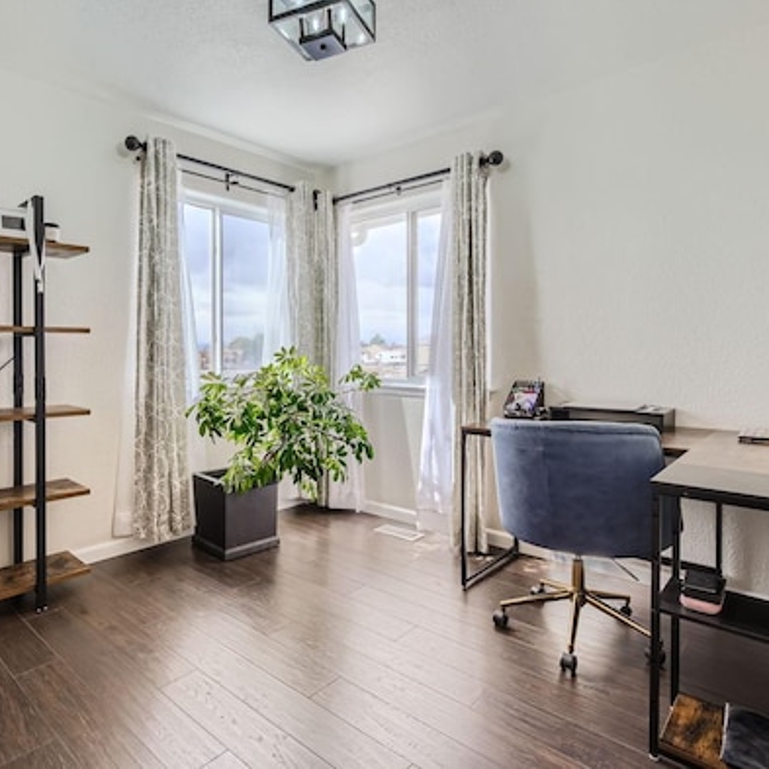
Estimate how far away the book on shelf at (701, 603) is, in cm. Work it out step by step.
Edge pixels: (679, 601), (723, 607)
True size ≈ 12.6 cm
Size in pixels = √((723 - 679)² + (607 - 601)²) = 44 px
Focal length ≈ 550 px
Depth = focal length · true size / size in pixels = 550 · 12.6 / 44 = 157.5 cm
